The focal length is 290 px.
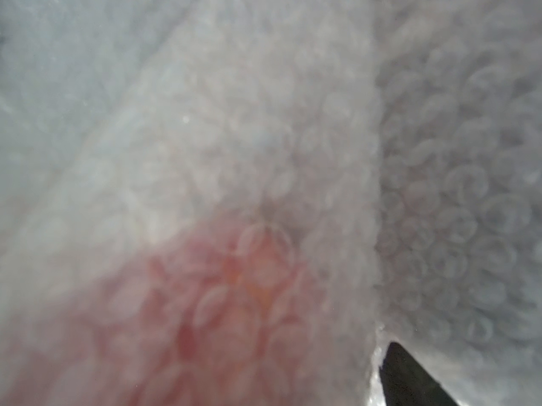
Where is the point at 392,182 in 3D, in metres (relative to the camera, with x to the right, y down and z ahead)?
(0.038, -0.006, 0.089)

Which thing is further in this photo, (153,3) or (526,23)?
(153,3)

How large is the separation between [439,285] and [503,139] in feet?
0.14

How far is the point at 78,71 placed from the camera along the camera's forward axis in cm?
12.2

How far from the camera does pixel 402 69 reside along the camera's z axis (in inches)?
3.12

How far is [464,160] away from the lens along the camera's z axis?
3.08 inches

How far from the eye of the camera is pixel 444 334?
9.4cm

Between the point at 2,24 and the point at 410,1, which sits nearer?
the point at 410,1

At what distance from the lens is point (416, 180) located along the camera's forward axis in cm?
8.6

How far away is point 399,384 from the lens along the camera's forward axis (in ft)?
0.28

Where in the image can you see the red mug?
[207, 340]

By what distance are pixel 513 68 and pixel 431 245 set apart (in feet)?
0.16

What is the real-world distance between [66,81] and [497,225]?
170 millimetres

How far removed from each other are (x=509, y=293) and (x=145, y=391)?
106mm

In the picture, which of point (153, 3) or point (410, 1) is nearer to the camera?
point (410, 1)

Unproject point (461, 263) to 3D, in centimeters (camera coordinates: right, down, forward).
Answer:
(5.7, 1.7, 8.6)

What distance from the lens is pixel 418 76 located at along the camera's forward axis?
0.256 feet

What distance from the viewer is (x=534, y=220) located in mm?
75
